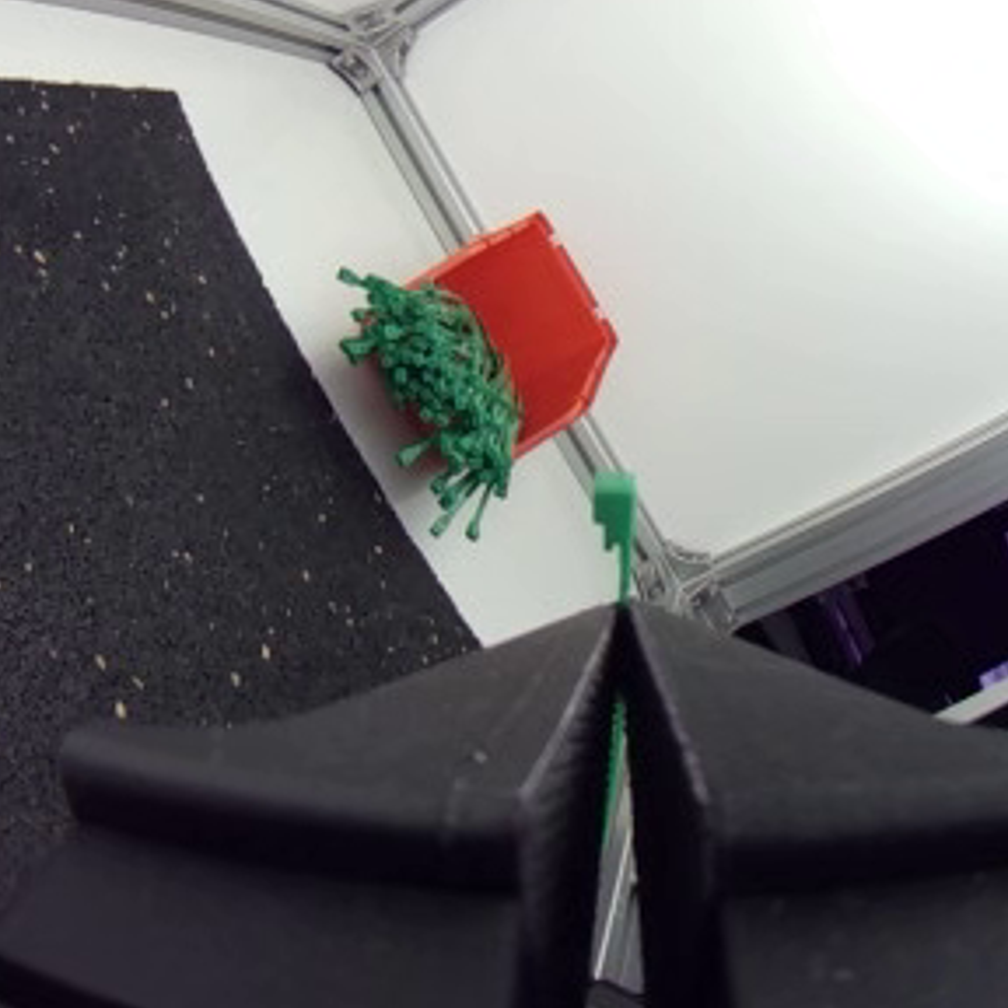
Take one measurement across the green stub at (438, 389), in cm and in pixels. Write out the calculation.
True span ≈ 14.4 cm
Endpoints: (385, 280), (490, 494)
Span in pixels = √((490 − 385)² + (494 − 280)²) = 238 px
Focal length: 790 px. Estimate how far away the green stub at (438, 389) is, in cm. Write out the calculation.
Depth = focal length × true span / span in pixels = 790 × 14.4 / 238 = 47.8 cm
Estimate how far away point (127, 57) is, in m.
0.426
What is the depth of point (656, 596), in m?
0.851
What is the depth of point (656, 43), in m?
0.755
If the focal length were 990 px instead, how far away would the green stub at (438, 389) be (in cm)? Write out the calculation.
Depth = focal length × true span / span in pixels = 990 × 14.4 / 238 = 59.9 cm
